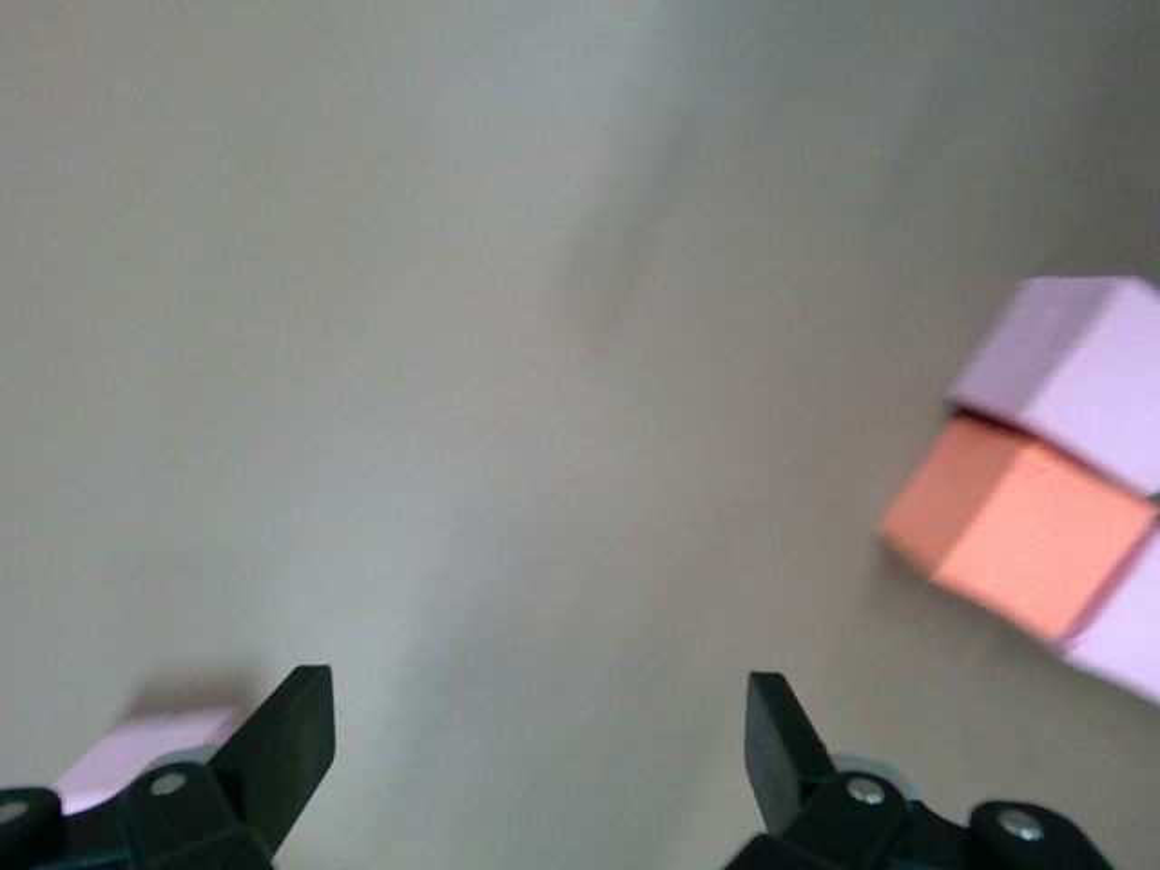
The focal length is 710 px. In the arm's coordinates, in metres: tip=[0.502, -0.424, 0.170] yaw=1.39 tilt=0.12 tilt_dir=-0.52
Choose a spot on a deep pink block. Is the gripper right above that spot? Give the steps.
Deep pink block: at (1117, 647)
Spot straight below the gripper: (578, 500)
Offset right in the picture ≈ 0.220 m
Offset up in the picture ≈ -0.049 m
Picture right, in the arm's axes = (cos(yaw), sin(yaw)) = (cos(1.39), sin(1.39)) = (0.180, 0.984)
Picture up, in the arm's axes = (-sin(yaw), cos(yaw)) = (-0.984, 0.180)
Move = offset right × picture right + offset up × picture up = 0.220 × (0.180, 0.984) + (-0.049) × (-0.984, 0.180) = (0.088, 0.208) m
Target = tip + move = (0.502, -0.424) + (0.088, 0.208) = (0.590, -0.216) m
Distance to move = √(0.088² + 0.208²) = 0.226 m
Lined up (within 0.02 m)? 0.226 ≥ 0.02, so no
